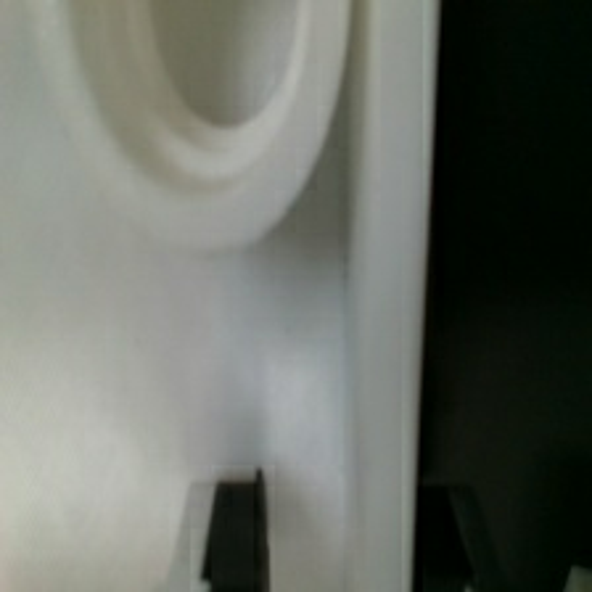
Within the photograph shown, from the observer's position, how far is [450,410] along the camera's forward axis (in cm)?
8.7

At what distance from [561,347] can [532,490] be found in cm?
2.0

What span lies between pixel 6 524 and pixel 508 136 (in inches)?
4.36

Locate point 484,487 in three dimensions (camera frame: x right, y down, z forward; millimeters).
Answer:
(40, 24, 92)

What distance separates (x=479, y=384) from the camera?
86 mm

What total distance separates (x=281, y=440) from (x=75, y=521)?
4.5cm

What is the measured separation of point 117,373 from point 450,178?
0.069 m

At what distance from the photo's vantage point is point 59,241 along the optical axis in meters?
0.079

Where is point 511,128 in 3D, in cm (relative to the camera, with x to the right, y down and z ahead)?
(3.8, -1.7, 7.6)

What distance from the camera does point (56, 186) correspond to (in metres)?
0.077

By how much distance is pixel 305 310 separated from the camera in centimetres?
8.2

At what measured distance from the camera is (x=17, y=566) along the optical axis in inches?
3.58

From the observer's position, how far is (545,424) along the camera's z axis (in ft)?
0.290

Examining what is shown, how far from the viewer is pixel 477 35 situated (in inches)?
2.85

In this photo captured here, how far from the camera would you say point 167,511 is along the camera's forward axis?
91 mm

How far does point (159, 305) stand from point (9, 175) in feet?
0.096

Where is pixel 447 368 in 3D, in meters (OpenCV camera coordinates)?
(0.030, 0.009, 0.085)

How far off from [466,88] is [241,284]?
0.150 feet
